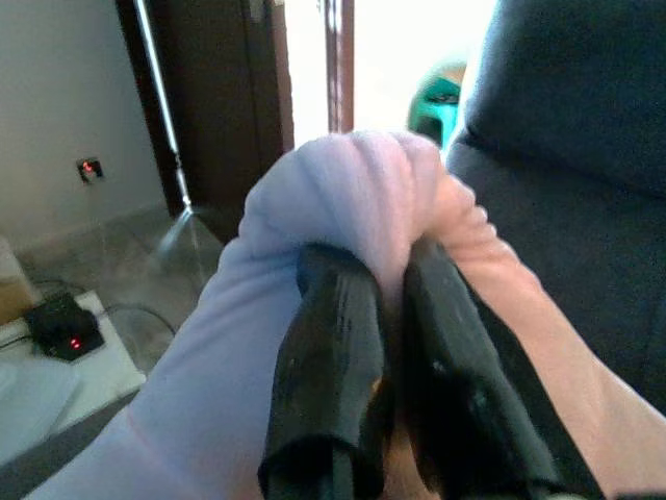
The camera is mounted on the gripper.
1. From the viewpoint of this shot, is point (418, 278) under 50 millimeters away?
No
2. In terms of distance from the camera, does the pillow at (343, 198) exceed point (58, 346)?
No
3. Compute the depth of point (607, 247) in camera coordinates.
387 millimeters
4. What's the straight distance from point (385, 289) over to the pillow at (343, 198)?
19 millimeters
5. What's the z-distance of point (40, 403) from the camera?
636 millimeters
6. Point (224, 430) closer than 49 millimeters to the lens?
No
